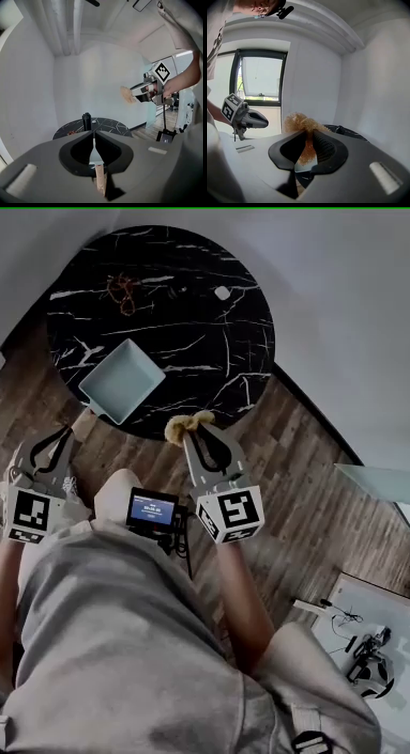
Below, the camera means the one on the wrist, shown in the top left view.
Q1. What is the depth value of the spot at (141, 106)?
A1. 1540 millimetres

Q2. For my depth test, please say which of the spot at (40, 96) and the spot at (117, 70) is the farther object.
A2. The spot at (117, 70)

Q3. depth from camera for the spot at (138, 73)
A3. 1459 millimetres

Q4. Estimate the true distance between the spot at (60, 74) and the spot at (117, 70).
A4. 1170 millimetres

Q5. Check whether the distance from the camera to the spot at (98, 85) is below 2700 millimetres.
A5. Yes

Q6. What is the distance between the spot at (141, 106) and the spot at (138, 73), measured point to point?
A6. 899 millimetres

